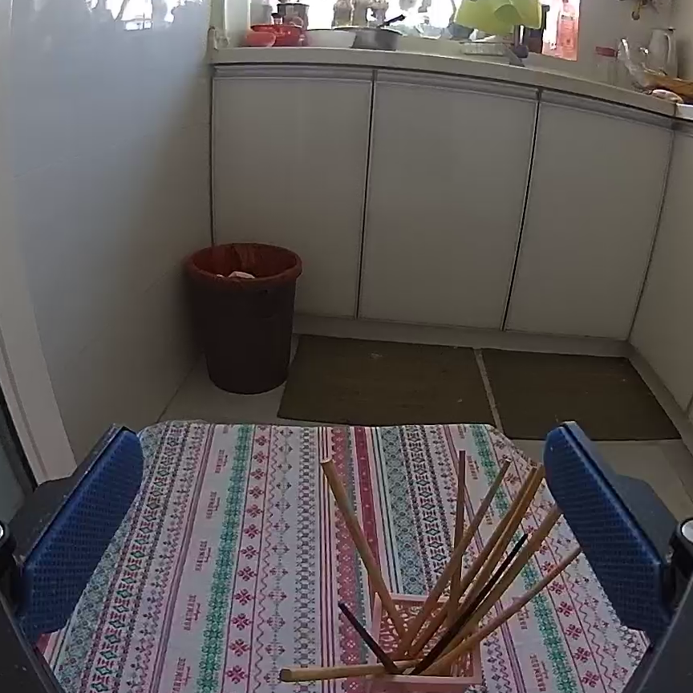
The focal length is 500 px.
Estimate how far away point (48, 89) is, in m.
0.51
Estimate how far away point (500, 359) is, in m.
1.28
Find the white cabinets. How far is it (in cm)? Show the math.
Location: (442, 208)
Edge pixels: (367, 197), (521, 215)
Span in the image = √((521 − 367)² + (215 − 197)²) = 155 px
Real span ≈ 37.6 cm
Distance = focal length × real span ÷ span in the image = 500 × 37.6 ÷ 155 = 121.3 cm
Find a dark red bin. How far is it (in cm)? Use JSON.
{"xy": [243, 317], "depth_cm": 101.0}
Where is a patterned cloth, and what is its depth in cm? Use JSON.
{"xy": [219, 572], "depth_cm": 40.7}
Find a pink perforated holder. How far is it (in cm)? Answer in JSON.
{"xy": [421, 683], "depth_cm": 23.9}
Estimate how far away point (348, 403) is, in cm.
108.4
